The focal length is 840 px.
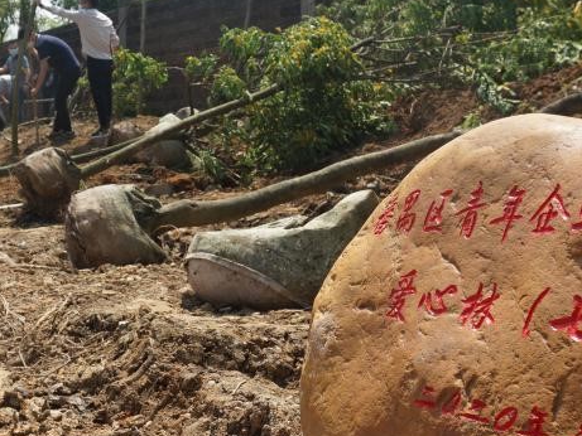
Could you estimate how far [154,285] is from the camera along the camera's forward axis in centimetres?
360

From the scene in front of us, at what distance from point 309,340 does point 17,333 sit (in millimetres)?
1658

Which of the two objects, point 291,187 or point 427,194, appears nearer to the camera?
point 427,194

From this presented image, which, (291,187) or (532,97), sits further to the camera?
(532,97)

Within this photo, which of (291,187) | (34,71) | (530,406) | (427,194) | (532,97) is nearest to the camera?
(530,406)

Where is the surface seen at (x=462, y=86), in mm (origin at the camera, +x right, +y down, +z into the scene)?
(1253, -977, 6392)

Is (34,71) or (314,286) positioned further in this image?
(34,71)

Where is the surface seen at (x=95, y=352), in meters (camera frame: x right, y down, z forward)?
(-0.70, 0.48, 2.96)

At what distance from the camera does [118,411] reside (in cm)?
262

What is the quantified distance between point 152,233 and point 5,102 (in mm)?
8450

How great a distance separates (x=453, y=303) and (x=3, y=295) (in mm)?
2421

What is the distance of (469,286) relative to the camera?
67.4 inches

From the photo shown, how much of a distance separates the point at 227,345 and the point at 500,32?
4.33 metres

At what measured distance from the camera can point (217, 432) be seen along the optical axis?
230cm

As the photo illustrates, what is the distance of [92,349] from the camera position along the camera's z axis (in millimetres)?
2975

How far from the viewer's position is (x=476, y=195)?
1.79m

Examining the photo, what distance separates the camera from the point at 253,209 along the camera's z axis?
4.15 m

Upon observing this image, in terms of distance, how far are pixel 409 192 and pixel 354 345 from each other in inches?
14.7

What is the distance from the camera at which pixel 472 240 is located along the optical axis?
1.76 meters

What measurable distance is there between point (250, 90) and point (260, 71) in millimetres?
219

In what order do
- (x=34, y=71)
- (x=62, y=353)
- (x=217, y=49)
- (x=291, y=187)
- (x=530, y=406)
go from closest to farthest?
(x=530, y=406), (x=62, y=353), (x=291, y=187), (x=217, y=49), (x=34, y=71)

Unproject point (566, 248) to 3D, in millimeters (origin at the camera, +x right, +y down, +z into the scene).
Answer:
(499, 55, 1615)

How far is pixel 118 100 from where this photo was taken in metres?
10.1
